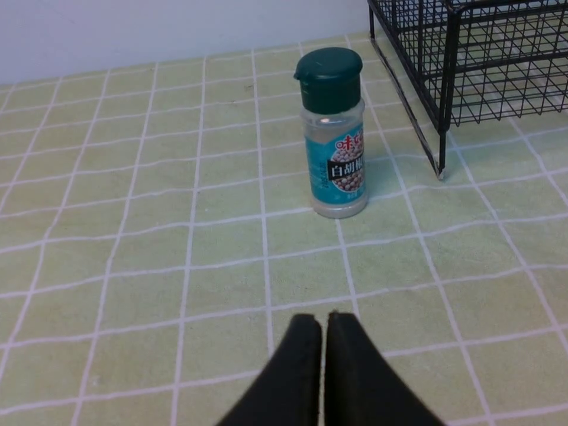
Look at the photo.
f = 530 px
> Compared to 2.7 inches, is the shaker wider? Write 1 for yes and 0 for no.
0
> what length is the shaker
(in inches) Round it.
4
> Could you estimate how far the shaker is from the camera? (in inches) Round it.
12
